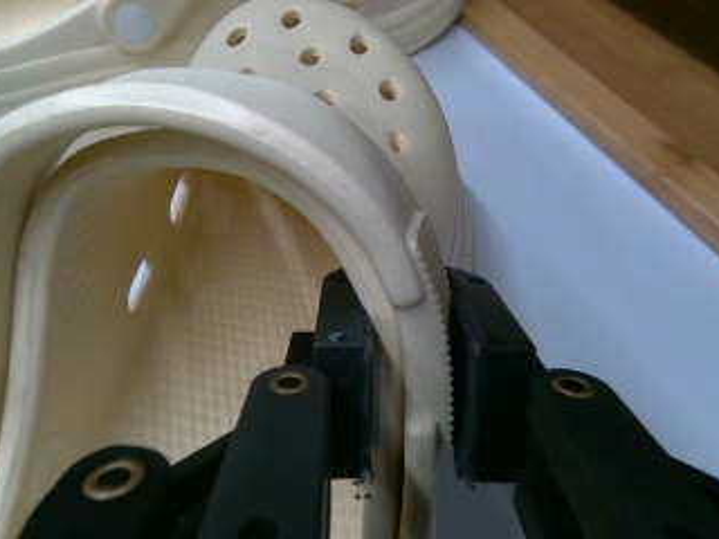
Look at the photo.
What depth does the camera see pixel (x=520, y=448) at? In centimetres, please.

around 7.4 centimetres

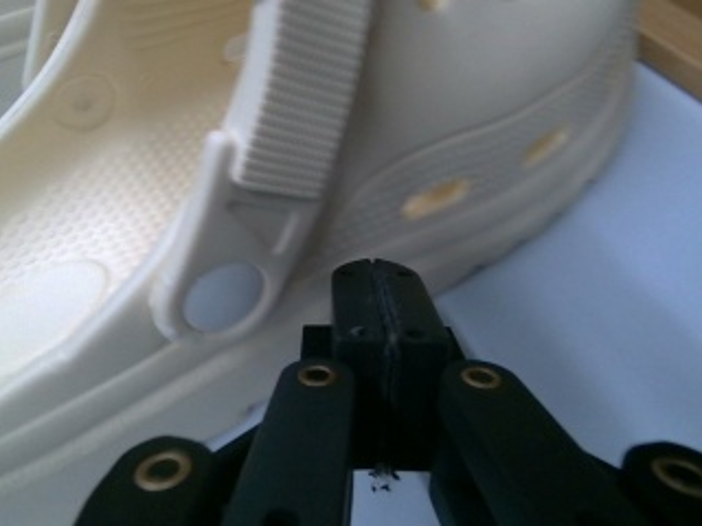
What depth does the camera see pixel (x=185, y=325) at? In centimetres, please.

around 7.1 centimetres

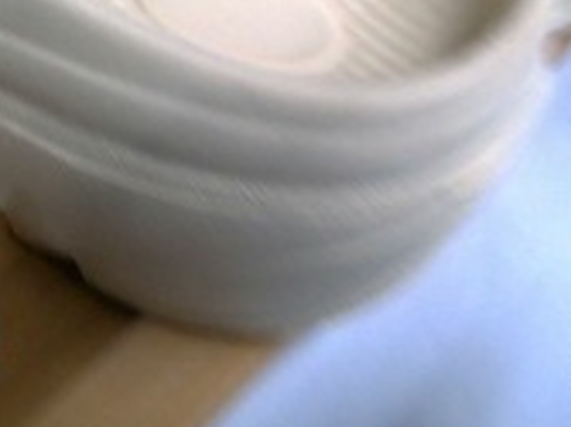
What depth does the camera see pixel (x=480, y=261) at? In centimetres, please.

around 15.6 centimetres

